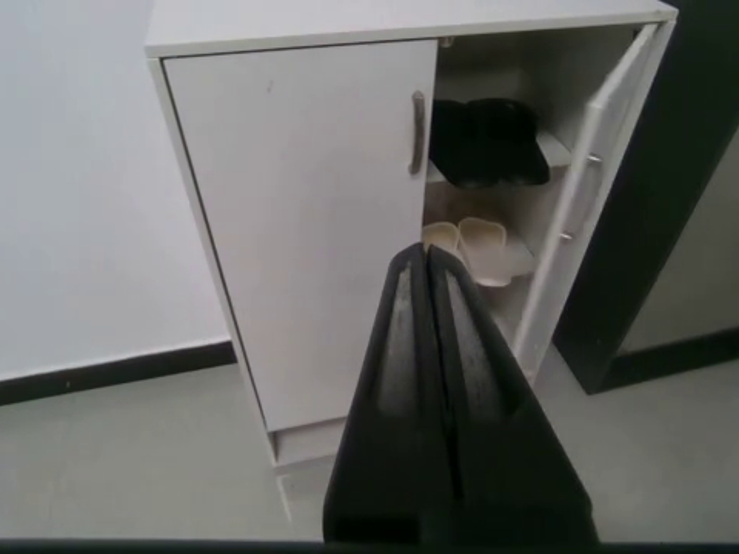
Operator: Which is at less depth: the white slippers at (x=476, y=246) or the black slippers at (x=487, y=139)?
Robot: black slippers
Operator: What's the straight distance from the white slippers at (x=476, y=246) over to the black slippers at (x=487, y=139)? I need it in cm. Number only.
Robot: 23.9
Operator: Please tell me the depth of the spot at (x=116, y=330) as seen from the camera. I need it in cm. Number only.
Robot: 109.0
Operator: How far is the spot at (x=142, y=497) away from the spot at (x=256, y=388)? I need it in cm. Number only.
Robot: 42.3
